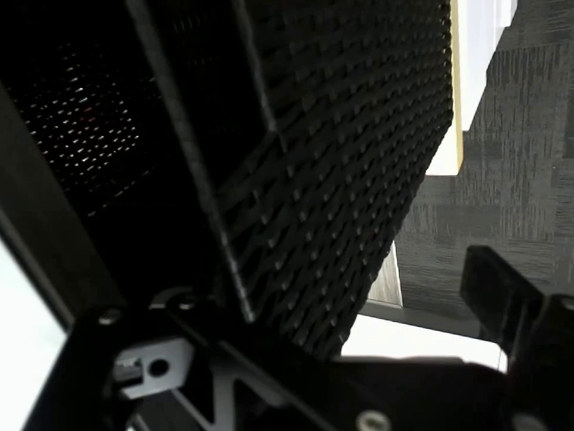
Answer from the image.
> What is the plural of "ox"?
Oxen
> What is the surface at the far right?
It looks like a dark grey carpeted floor.
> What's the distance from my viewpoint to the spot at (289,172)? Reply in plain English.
Around 0.163 metres.
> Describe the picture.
A tilted close-up shows a dark woven container near the gripper, with grey flooring and some white and wood-coloured items to the right.
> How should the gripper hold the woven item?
Pinch its rim gently
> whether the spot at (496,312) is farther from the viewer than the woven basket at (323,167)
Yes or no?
no
